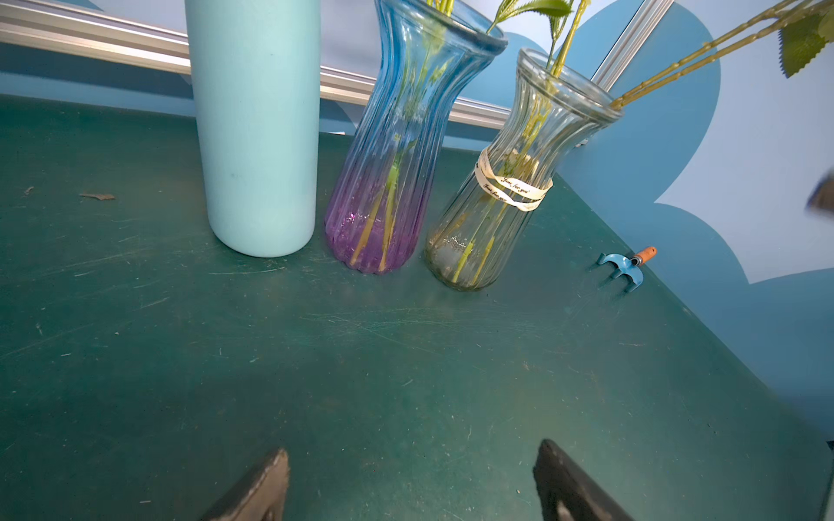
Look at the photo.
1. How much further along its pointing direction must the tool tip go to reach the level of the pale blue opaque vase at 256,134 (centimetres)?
16 centimetres.
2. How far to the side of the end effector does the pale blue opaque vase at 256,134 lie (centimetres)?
11 centimetres left.
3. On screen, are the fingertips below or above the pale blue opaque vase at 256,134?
Below.
